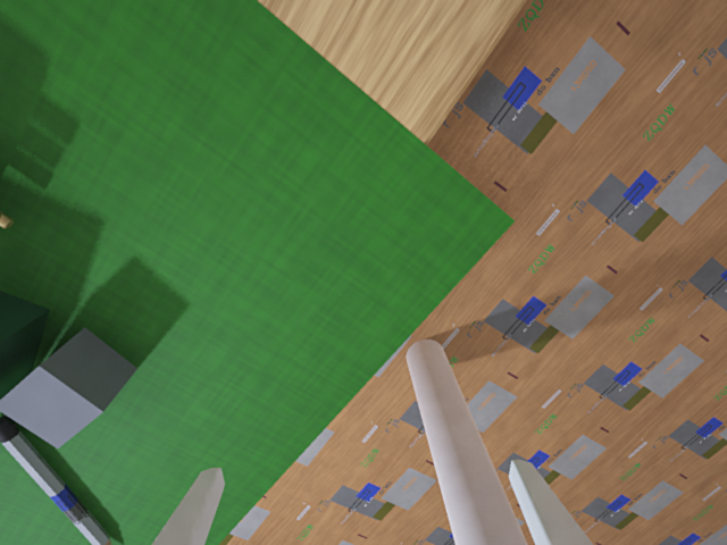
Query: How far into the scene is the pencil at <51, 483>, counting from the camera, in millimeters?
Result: The camera is 218 mm from the pencil at <51, 483>.
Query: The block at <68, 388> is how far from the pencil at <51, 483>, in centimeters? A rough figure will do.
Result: Just about 10 cm.
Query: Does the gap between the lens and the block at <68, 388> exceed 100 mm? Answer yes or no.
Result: yes
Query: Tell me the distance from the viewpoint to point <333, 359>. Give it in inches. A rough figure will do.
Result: About 8 in.
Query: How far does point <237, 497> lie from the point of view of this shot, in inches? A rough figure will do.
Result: It's about 9 in away.
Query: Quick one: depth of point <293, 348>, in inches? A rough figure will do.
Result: Depth: 8 in.
